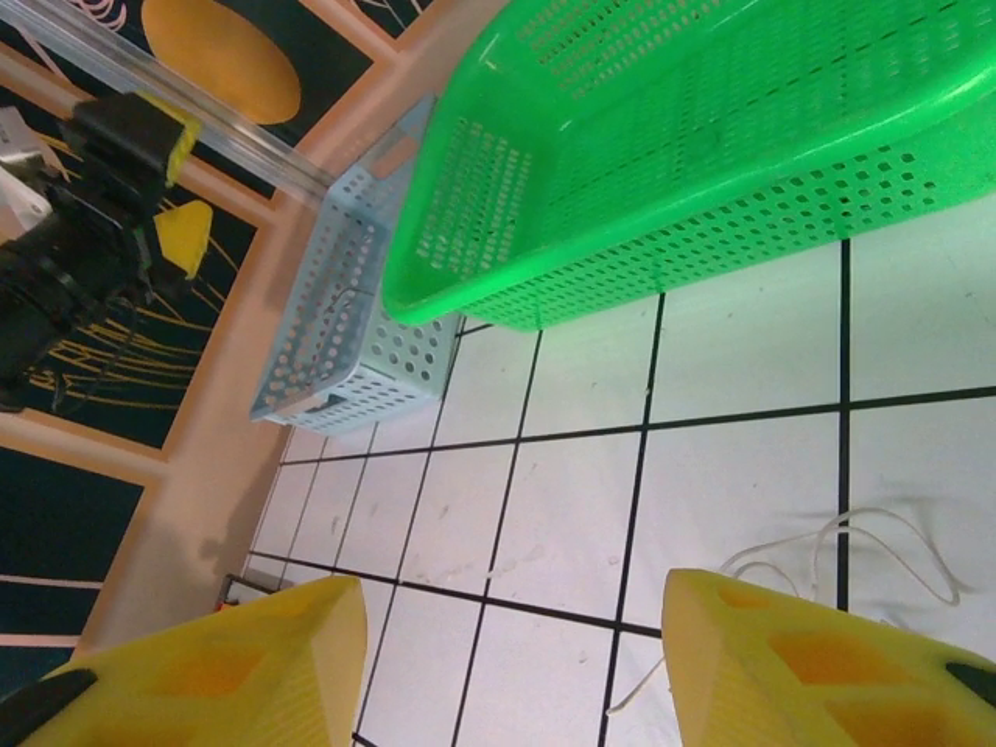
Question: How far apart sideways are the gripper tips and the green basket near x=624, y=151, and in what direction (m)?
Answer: right by 0.085

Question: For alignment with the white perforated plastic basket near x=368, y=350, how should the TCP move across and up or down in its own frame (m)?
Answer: left by 0.097, then down by 0.107

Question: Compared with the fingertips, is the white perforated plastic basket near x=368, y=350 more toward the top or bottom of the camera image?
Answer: top

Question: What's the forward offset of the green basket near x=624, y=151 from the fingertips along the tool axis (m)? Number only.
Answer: 0.386

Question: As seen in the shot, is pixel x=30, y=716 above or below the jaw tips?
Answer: below

